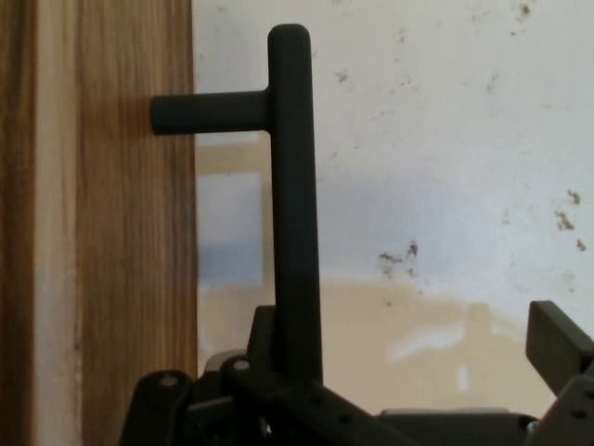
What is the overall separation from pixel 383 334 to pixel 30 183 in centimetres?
16.2

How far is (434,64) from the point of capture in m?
0.25

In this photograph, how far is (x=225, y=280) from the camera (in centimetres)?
25.7

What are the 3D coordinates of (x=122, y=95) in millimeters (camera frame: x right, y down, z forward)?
(-54, -39, 175)

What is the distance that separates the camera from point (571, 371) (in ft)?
0.47

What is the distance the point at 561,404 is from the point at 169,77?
0.593ft

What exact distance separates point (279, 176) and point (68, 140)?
0.220ft

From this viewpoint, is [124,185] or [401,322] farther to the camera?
[401,322]

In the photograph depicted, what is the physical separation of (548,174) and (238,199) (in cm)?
13.7

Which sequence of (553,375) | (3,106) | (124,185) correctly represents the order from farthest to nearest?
1. (124,185)
2. (553,375)
3. (3,106)

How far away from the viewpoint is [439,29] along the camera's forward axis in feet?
0.84

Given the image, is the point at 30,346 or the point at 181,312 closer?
the point at 30,346

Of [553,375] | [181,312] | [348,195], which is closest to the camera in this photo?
[553,375]

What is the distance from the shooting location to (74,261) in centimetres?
14.3

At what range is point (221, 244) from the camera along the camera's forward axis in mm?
258

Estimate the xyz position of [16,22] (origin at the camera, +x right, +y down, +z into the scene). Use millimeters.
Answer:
(-67, -47, 134)

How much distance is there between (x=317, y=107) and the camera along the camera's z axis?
0.849ft

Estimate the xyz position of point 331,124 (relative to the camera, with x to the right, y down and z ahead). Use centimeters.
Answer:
(1.6, -4.5, 25.7)

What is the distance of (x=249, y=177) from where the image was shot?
10.22 inches

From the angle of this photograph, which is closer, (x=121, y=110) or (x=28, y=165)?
(x=28, y=165)

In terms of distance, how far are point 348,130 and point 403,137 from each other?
25mm

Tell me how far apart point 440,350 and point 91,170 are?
16.4cm

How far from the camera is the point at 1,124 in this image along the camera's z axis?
130 millimetres
